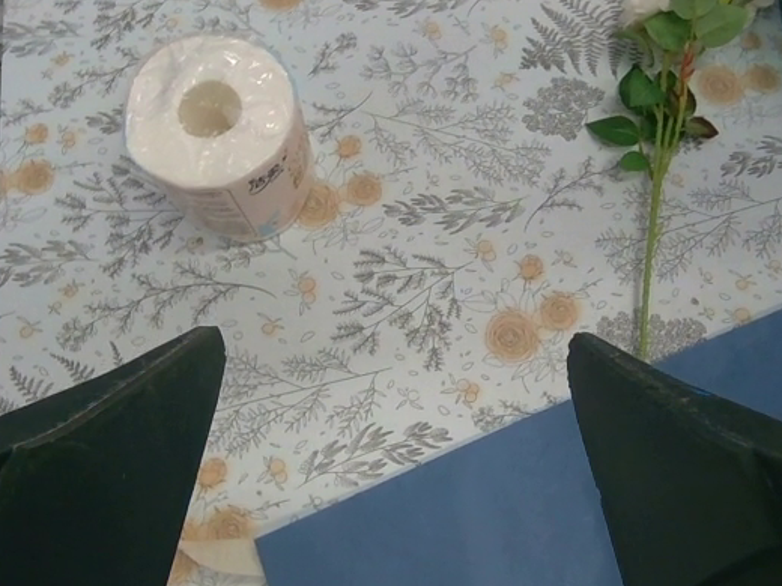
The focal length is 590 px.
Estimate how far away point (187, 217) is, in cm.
45.5
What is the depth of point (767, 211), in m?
0.469
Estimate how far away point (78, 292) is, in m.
0.437
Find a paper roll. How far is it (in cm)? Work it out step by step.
Pixel: (215, 120)
Edges: (152, 55), (300, 208)
Size in the image = √((300 - 152)² + (208 - 55)²) = 213 px
Real size ≈ 14.0 cm
Distance = focal length · real size / size in the image = 590 · 14.0 / 213 = 38.8 cm
